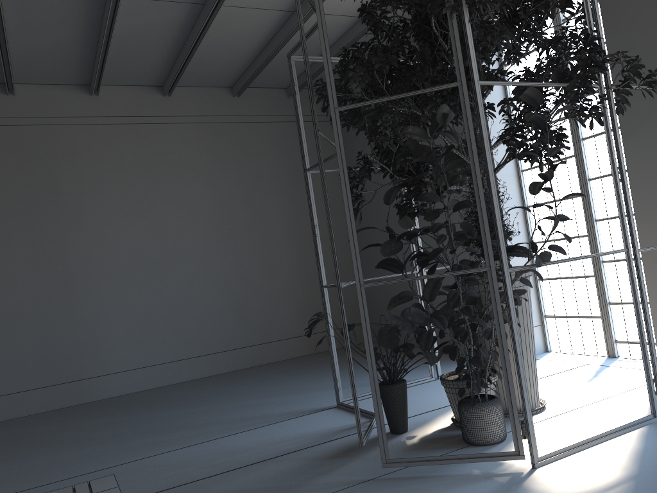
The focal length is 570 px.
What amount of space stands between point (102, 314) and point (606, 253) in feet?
21.0

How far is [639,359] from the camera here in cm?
548

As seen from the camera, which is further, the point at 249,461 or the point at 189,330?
the point at 189,330

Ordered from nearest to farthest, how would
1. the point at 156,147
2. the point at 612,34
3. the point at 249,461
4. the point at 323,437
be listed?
1. the point at 249,461
2. the point at 323,437
3. the point at 612,34
4. the point at 156,147

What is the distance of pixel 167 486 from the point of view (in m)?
3.83

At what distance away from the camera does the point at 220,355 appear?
839 centimetres

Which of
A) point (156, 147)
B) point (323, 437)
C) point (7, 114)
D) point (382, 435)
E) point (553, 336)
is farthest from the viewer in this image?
point (156, 147)

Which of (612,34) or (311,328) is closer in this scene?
(311,328)

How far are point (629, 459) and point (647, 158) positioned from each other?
8.45ft

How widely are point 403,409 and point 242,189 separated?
17.6 ft

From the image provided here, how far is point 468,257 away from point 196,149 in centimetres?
431

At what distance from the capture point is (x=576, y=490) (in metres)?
2.89

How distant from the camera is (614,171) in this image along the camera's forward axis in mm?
3801

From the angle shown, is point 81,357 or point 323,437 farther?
point 81,357

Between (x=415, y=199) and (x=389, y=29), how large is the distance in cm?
136

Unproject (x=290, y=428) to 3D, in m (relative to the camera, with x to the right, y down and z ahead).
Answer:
(-0.32, 1.55, 4.84)

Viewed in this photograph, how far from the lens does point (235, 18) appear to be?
660 centimetres

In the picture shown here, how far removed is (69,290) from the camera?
299 inches

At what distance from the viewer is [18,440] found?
5.88m

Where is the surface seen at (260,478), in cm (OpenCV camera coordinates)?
(-45, 152, 373)

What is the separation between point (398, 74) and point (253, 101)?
17.4ft

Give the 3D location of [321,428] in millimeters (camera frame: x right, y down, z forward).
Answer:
(-56, 1502, 4699)

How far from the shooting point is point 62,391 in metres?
7.44
